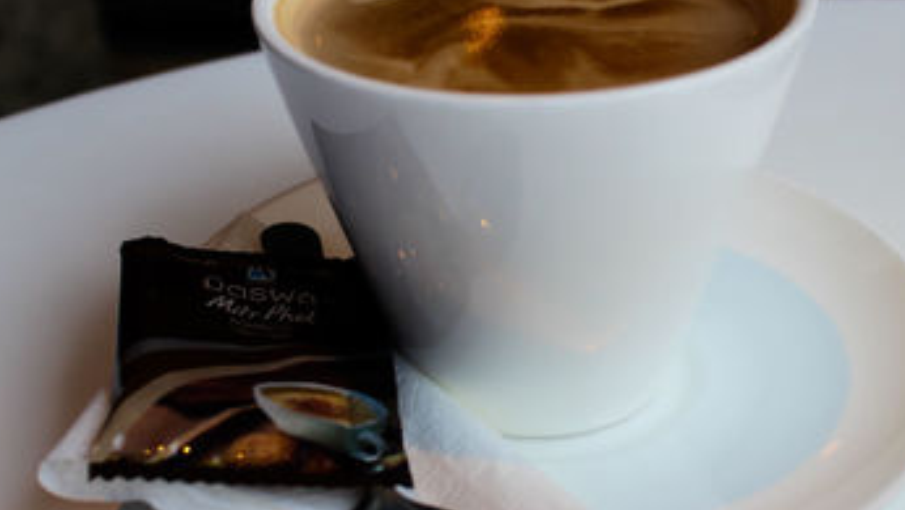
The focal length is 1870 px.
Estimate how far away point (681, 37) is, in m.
0.336
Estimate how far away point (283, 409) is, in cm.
30.7
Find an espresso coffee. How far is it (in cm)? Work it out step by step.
Position in the image: (532, 6)
Opposite edges: (275, 17), (793, 1)
Size in the image = sqrt((793 - 275)^2 + (17 - 1)^2) = 518 px
Actual size ≈ 9.7 cm
Depth = focal length * actual size / size in the image = 1870 * 9.7 / 518 = 35.0 cm
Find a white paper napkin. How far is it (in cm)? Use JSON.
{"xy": [432, 456], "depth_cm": 30.6}
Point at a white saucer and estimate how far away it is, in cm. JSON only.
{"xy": [741, 411], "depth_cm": 32.4}
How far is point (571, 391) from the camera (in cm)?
32.6
